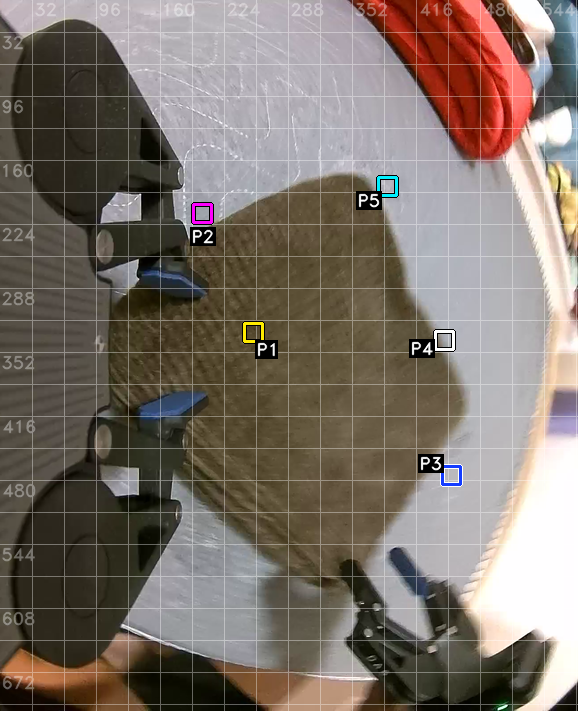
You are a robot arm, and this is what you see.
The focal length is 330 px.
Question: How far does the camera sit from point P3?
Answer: Around 16.1 inches.

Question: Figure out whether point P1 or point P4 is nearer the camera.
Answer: Point P1.

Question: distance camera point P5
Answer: Around 13.4 inches.

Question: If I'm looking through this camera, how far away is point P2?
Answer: Around 7.9 inches.

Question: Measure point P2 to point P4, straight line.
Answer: Around 13.3 inches.

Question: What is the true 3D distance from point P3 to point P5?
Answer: Around 15.8 inches.

